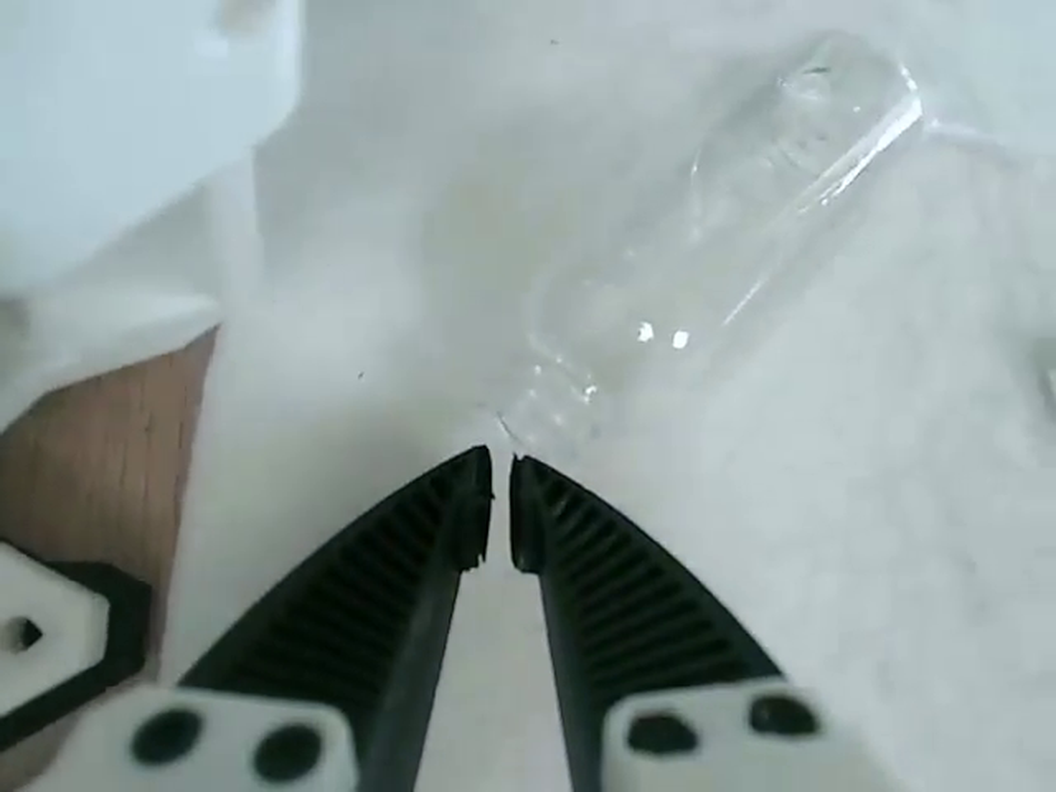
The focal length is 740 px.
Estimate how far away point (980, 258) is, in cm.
21.1
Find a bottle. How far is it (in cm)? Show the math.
Location: (647, 306)
Endpoints: (660, 200), (758, 312)
Span in pixels = √((758 - 660)² + (312 - 200)²) = 149 px
Physical span ≈ 3.6 cm
Distance from the camera = focal length × physical span / span in pixels = 740 × 3.6 / 149 = 17.9 cm
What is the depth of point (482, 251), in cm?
16.0
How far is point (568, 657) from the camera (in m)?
0.093
